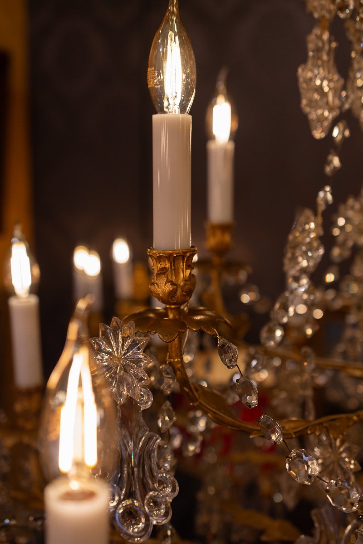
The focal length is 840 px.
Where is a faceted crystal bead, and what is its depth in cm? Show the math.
Pixel: (302, 466)
Edges: (291, 451), (311, 482)
Apparent size = √((311 − 291)² + (482 − 451)²) = 37 px
Physical size ≈ 2.0 cm
Depth = focal length × physical size ÷ apparent size = 840 × 2.0 ÷ 37 = 45.4 cm
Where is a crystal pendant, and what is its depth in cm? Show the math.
Pixel: (321, 81)
Edges: (319, 0), (321, 138)
Apparent size = √((321 − 319)² + (138 − 0)²) = 138 px
Physical size ≈ 9.7 cm
Depth = focal length × physical size ÷ apparent size = 840 × 9.7 ÷ 138 = 59.0 cm
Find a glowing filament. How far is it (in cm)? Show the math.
Pixel: (79, 418)
Edges: (68, 471), (81, 348)
Apparent size = √((81 − 68)² + (471 − 348)²) = 124 px
Physical size ≈ 5.7 cm
Depth = focal length × physical size ÷ apparent size = 840 × 5.7 ÷ 124 = 38.6 cm
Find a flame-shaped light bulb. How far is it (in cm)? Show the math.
Pixel: (77, 410)
Edges: (77, 476), (80, 299)
Apparent size = √((80 − 77)² + (476 − 299)²) = 177 px
Physical size ≈ 8.8 cm
Depth = focal length × physical size ÷ apparent size = 840 × 8.8 ÷ 177 = 41.8 cm
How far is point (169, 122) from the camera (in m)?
0.462
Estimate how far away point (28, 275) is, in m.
0.672
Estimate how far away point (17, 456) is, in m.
0.715
